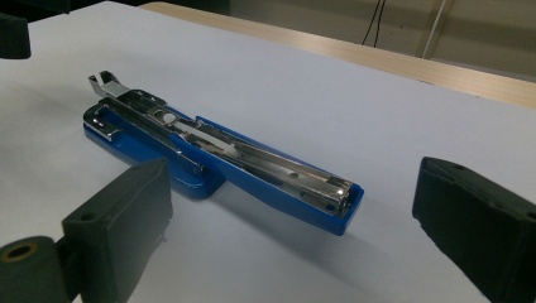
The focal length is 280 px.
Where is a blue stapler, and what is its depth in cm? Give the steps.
Position in the image: (144, 130)
Opposite edges: (198, 199), (229, 130)
Span in pixels = sqrt((229 - 198)**2 + (199 - 130)**2) = 76 px
True span ~ 4.6 cm
Depth = focal length * true span / span in pixels = 280 * 4.6 / 76 = 16.9 cm
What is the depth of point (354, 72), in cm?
27.7
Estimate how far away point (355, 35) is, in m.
1.298
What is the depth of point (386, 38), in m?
1.268
